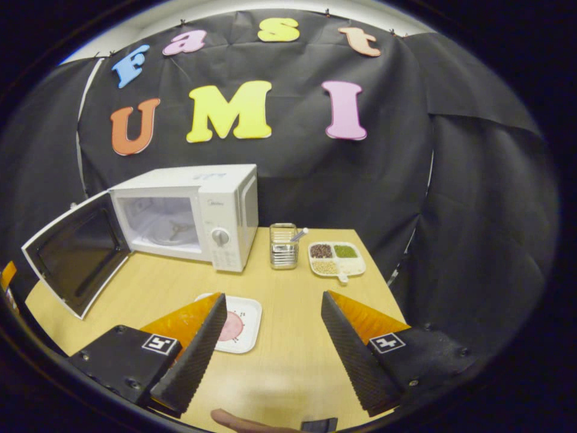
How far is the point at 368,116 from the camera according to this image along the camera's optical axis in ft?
2.102

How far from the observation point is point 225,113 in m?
0.629

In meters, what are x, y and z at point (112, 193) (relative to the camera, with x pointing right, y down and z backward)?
(-0.487, -0.080, -0.371)

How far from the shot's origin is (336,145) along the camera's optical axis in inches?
27.11

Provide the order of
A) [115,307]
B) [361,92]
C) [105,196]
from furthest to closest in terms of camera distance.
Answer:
[361,92] > [105,196] > [115,307]

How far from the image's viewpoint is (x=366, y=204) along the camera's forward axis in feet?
2.602

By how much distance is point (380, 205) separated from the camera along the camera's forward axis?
0.799m

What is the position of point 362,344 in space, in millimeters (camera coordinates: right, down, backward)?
(39, 70, -71)

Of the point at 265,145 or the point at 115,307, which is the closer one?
the point at 115,307

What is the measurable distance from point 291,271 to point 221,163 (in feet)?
1.727

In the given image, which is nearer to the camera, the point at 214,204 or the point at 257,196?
the point at 214,204

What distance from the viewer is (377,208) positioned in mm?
804

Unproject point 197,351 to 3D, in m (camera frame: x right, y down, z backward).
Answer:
(-0.043, 0.078, -0.067)

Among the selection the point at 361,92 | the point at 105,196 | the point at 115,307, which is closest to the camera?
the point at 115,307

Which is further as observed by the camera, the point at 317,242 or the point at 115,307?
the point at 317,242

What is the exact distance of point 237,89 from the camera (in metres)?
0.592

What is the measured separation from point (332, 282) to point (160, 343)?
453mm

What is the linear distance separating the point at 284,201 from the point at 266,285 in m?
0.418

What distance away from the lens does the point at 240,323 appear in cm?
31.6

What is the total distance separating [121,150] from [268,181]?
2.422ft

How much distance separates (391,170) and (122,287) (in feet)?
3.515

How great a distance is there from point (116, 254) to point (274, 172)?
0.651 meters

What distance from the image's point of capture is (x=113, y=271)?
37.4 cm
